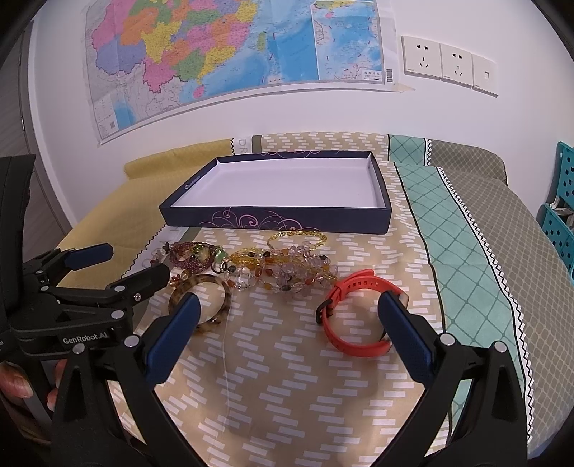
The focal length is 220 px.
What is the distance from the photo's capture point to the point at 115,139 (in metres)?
0.538

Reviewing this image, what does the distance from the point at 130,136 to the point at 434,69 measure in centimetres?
83.9

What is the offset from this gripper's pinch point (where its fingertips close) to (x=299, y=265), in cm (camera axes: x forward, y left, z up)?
(7.2, -0.9, 0.5)

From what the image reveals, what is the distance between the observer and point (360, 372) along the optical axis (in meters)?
0.123

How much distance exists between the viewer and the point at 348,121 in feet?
1.349

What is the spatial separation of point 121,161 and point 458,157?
1000 mm

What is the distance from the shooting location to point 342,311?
16.5 cm

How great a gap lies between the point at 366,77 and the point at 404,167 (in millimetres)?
202

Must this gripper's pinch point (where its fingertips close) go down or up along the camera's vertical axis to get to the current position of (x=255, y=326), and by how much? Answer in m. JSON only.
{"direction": "down", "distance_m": 0.040}

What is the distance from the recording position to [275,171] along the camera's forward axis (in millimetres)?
381

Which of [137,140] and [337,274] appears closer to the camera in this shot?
[337,274]

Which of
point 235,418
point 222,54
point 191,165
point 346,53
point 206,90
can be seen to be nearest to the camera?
point 235,418

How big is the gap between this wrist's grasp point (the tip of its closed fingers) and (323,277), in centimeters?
6.4

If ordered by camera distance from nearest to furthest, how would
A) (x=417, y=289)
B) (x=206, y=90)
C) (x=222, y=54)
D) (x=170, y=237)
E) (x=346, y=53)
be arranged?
1. (x=417, y=289)
2. (x=170, y=237)
3. (x=346, y=53)
4. (x=222, y=54)
5. (x=206, y=90)

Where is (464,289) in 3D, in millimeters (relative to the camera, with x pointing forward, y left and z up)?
(151, -163, -53)

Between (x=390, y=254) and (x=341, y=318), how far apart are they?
8.6 cm

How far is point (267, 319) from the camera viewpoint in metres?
0.168

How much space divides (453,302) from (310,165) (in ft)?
1.017

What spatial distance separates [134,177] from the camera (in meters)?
0.570

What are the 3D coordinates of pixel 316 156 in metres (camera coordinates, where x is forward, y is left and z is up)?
(0.372, -0.050, 0.132)

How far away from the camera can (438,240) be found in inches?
8.18

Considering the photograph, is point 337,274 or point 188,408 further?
point 337,274

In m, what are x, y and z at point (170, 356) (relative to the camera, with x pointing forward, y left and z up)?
(0.068, 0.047, -0.049)

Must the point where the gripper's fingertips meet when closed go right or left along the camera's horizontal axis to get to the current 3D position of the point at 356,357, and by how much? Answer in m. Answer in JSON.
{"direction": "right", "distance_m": 0.046}

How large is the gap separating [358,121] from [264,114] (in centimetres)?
20.2

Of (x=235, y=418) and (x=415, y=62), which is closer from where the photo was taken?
(x=235, y=418)

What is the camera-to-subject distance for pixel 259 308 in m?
0.177
